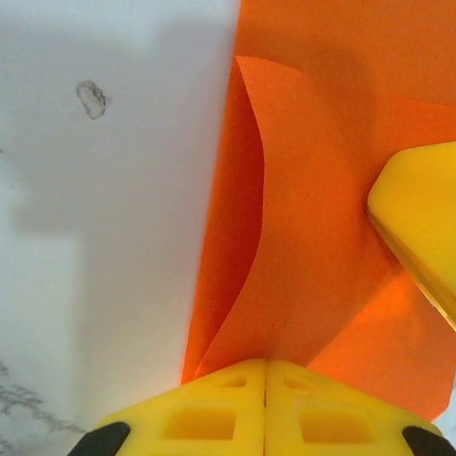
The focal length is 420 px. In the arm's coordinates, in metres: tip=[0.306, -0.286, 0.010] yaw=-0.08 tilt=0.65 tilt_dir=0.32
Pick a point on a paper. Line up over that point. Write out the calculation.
Paper: pixel (326, 264)
Going straight down, the gripper lands at: (265, 382)
Error right in the picture ≈ 0.014 m
Error up in the picture ≈ 0.027 m
Picture right, in the arm's axes = (cos(yaw), sin(yaw)) = (cos(-0.08), sin(-0.08)) = (0.997, -0.080)
Picture up, in the arm's axes = (-sin(yaw), cos(yaw)) = (0.080, 0.997)
Move = error right * picture right + error up * picture up = 0.014 * (0.997, -0.080) + 0.027 * (0.080, 0.997) = (0.016, 0.026) m
Target = tip + move = (0.306, -0.286) + (0.016, 0.026) = (0.322, -0.260) m
Length of the move = sqrt(0.016^2 + 0.026^2) = 0.031 m
Lined up before moving (within 0.02 m)? 0.031 >= 0.02, so no
